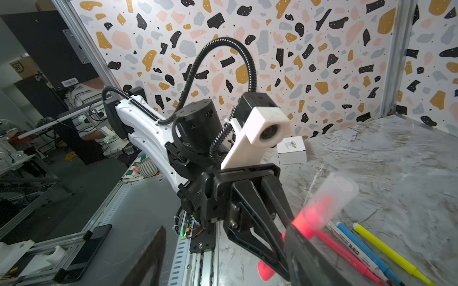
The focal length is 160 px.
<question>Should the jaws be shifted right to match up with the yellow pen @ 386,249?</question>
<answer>Yes</answer>
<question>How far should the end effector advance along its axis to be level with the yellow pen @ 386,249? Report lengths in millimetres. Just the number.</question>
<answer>127</answer>
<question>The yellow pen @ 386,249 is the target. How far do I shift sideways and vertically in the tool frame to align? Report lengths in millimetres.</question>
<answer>305 to the right, 219 down</answer>
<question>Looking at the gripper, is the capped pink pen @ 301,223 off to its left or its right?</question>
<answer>right</answer>
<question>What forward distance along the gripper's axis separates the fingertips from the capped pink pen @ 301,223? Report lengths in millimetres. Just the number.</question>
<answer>14</answer>
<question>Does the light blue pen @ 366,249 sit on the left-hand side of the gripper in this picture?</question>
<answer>No</answer>
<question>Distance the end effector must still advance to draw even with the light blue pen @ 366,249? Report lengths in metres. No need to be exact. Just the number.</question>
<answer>0.13</answer>
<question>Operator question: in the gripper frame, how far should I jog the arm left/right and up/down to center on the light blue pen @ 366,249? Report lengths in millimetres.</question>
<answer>274 to the right, 227 down</answer>
